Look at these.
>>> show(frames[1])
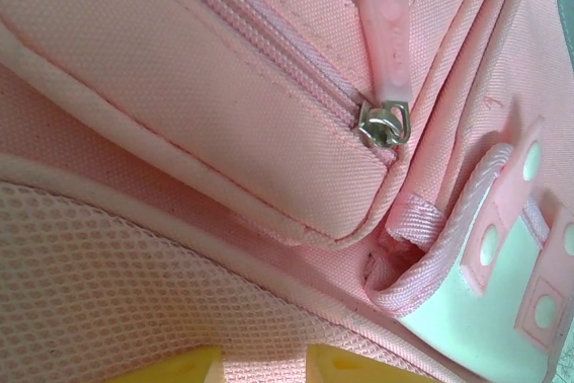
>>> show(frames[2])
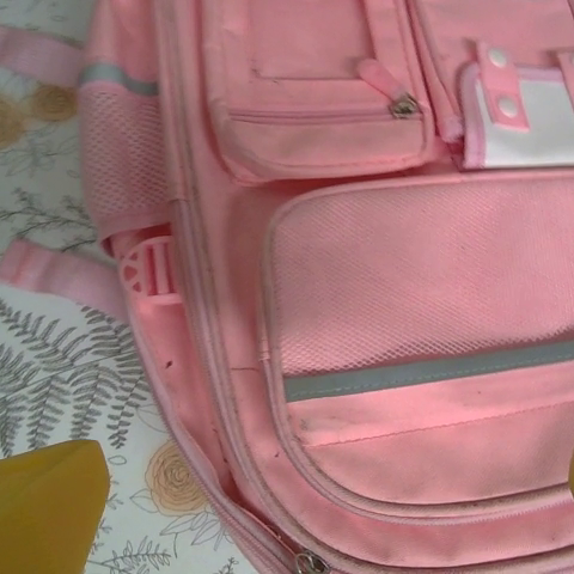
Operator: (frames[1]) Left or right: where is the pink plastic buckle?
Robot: right
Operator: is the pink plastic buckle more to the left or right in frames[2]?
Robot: left
